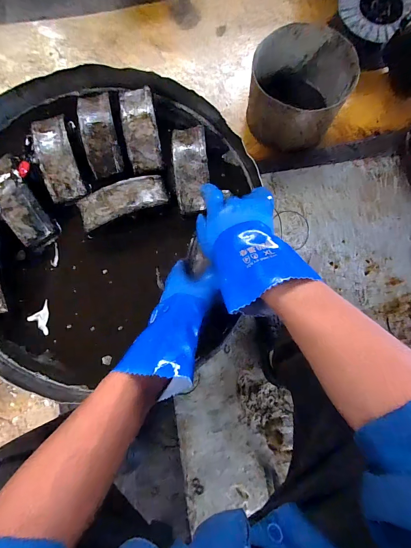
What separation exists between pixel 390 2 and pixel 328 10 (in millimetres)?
194

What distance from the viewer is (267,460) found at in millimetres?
793

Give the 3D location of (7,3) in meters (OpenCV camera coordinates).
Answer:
(-0.748, -1.021, 1.068)

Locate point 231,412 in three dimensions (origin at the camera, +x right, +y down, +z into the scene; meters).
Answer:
(0.074, 0.395, 0.808)

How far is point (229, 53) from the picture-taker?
98.5cm

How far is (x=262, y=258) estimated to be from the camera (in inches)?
12.82

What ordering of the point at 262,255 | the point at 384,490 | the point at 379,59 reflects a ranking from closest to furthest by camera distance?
the point at 384,490
the point at 262,255
the point at 379,59

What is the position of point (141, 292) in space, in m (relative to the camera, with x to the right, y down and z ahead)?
(-0.155, 0.046, 0.690)

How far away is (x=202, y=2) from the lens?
1008mm

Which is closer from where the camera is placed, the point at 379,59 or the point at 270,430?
the point at 270,430

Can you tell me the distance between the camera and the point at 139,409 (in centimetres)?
31.6

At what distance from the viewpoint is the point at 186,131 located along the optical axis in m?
0.51

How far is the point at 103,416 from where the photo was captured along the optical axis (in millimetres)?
291

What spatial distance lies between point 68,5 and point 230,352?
140.4cm

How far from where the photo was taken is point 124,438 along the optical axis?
30.6 cm

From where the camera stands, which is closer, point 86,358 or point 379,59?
point 86,358

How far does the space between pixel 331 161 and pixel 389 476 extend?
34.12 inches

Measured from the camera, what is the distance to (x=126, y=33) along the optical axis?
1000 mm

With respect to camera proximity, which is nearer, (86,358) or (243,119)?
(86,358)

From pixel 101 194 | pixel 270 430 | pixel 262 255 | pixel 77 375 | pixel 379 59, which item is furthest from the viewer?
pixel 379 59

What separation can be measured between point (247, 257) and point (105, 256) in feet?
1.34

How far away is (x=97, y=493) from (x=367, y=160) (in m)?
1.03

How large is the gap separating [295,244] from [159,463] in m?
0.74
